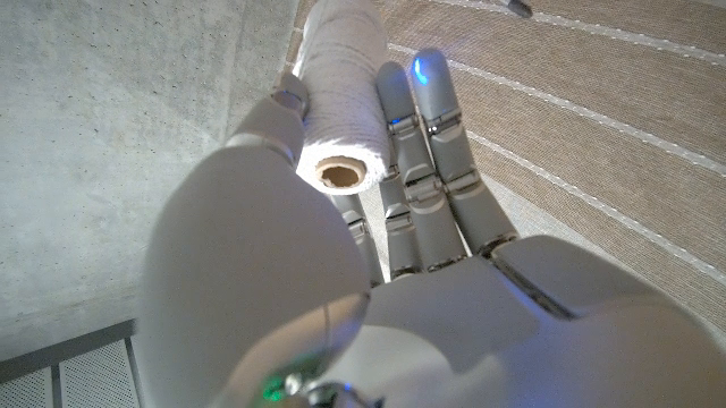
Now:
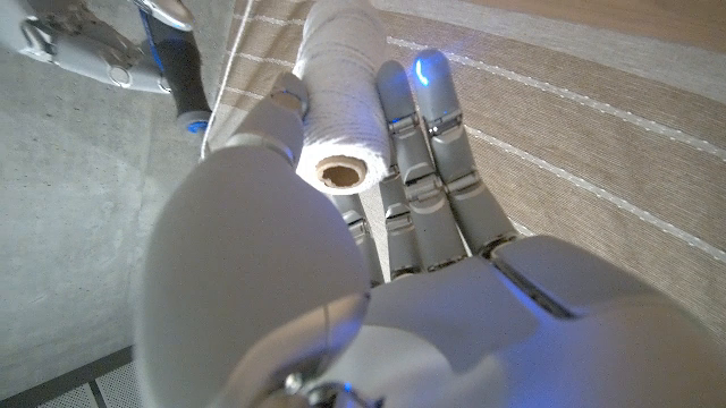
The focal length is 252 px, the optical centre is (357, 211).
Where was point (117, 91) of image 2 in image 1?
[204, 70]
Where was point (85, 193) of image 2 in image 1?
[178, 160]
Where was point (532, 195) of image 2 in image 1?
[628, 174]
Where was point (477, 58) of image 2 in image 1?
[572, 17]
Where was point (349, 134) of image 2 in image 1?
moved
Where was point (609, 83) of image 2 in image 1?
out of view
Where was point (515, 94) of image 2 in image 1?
[619, 57]
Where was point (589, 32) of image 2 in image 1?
out of view
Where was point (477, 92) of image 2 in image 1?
[568, 57]
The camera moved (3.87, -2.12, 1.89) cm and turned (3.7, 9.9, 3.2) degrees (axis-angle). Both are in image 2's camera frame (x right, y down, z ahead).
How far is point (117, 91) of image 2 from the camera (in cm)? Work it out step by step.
Same point in image 1: (204, 70)
Lens distortion: small, but non-square pixels can throw off triangulation
Estimated depth ≈ 76.5 cm
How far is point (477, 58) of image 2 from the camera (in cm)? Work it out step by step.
Same point in image 1: (572, 17)
Lens distortion: small, but non-square pixels can throw off triangulation
Estimated depth ≈ 49.2 cm
